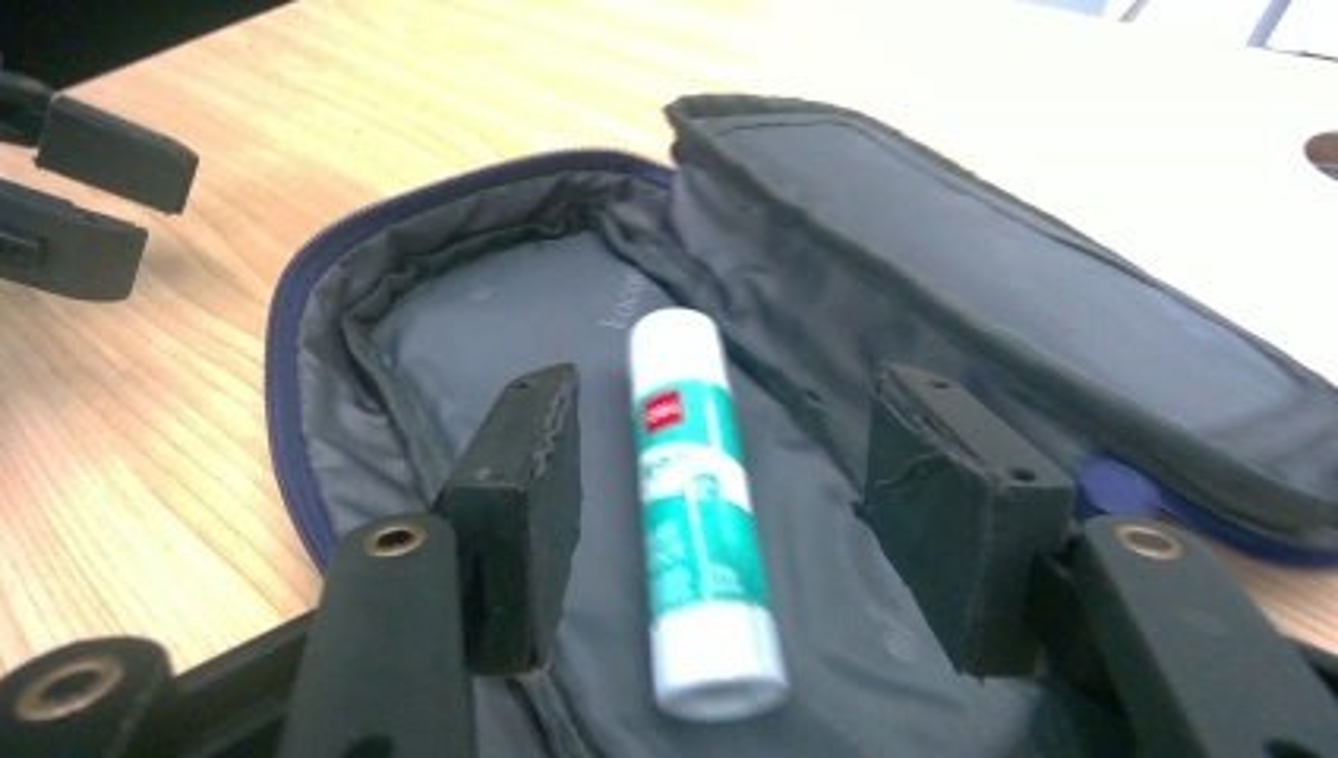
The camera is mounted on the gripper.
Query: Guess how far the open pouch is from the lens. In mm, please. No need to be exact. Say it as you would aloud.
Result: two hundred eleven millimetres
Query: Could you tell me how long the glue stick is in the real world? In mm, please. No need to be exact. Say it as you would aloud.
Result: ninety-nine millimetres
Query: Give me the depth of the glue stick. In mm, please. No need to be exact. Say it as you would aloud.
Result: one hundred forty-three millimetres
